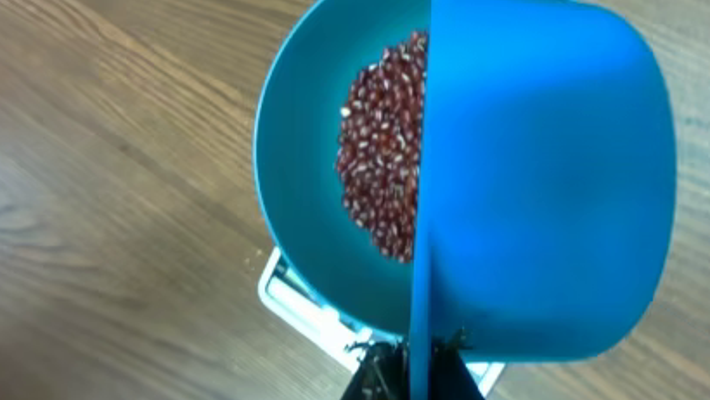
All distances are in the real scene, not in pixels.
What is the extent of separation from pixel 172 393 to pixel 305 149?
222mm

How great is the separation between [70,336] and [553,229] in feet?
1.434

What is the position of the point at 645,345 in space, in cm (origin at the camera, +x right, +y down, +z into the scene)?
(15.7, 7.9, 29.1)

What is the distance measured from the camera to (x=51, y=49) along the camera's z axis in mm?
452

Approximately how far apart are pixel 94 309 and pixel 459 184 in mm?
410

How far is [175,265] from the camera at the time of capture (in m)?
0.410

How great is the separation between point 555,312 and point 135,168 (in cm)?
37.7

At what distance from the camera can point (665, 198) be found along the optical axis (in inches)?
3.89

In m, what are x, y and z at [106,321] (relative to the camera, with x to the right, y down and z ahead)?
(-0.176, 0.086, 0.434)

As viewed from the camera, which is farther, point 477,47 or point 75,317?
point 75,317

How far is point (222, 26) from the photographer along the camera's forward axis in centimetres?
39.2

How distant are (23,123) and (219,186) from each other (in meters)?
0.184

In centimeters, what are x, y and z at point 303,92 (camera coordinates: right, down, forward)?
(-2.4, -5.3, 28.1)

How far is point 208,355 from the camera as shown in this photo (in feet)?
1.312

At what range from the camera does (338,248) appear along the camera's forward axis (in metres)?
0.286

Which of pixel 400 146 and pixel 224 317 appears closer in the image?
pixel 400 146

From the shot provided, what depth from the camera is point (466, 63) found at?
96mm

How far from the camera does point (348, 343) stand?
1.125 feet

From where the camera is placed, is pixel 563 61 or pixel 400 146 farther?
pixel 400 146

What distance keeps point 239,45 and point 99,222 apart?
0.168 metres

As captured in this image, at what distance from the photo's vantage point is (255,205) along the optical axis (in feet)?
1.260

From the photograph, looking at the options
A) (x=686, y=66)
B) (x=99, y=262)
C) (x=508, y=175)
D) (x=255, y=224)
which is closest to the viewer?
(x=508, y=175)

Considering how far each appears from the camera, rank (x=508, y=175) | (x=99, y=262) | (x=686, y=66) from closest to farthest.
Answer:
(x=508, y=175)
(x=686, y=66)
(x=99, y=262)
